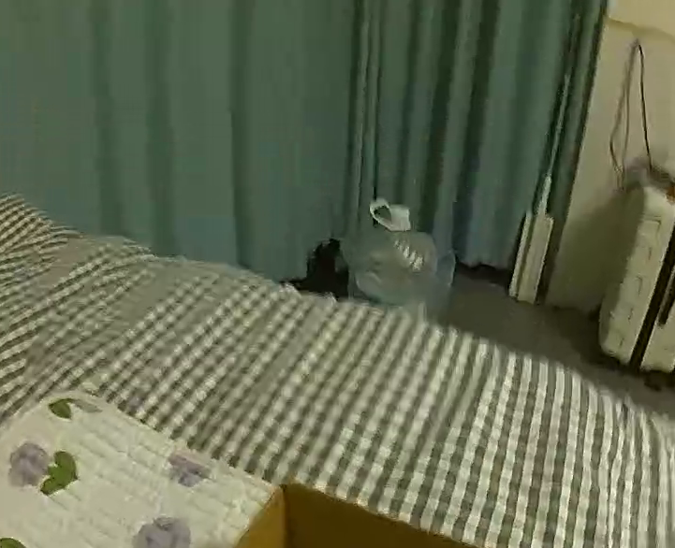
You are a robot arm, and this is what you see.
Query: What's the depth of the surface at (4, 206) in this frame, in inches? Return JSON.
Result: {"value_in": 37.8}
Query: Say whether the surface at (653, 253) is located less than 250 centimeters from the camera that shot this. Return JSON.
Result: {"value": true}
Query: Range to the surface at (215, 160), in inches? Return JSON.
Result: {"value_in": 65.0}
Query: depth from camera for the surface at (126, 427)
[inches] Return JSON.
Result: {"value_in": 19.6}
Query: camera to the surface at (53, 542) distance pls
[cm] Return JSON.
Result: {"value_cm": 40.6}
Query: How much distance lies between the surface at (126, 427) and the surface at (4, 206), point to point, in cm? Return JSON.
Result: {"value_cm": 69.3}
